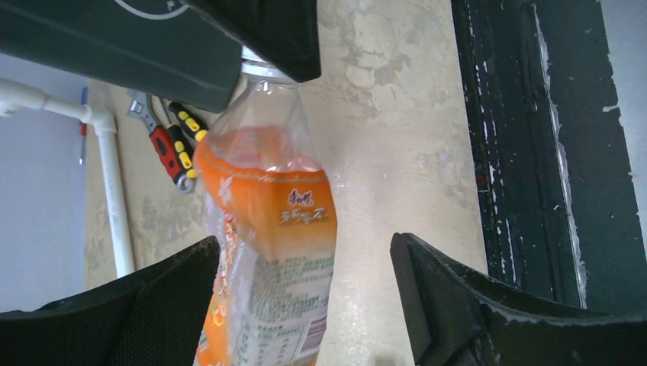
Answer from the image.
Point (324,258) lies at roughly 14.5 centimeters from the camera.
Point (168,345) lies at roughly 9.5 centimeters from the camera.
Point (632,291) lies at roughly 27.9 centimeters from the camera.
